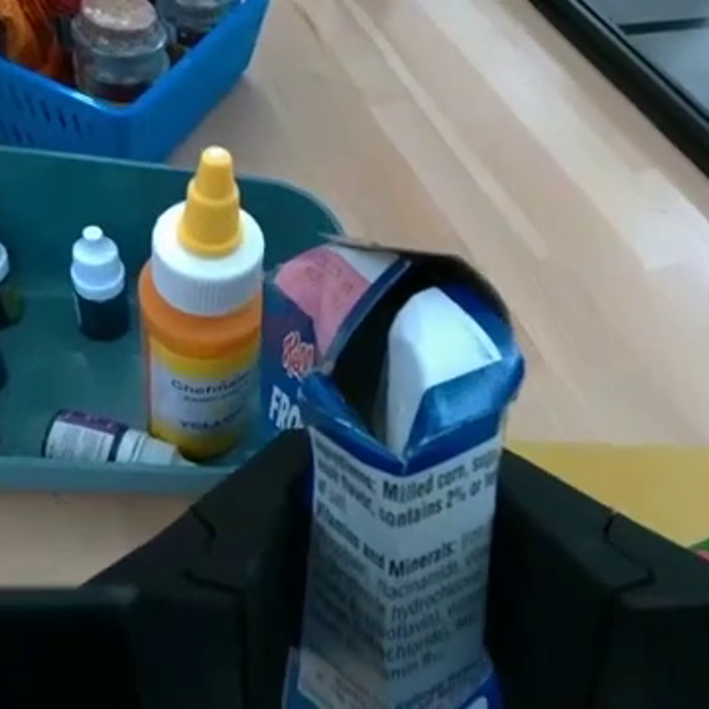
| measured depth of the white cap at pixel (99, 274) | 0.216 metres |
| the white cap at pixel (99, 274) breadth | 0.017 metres |
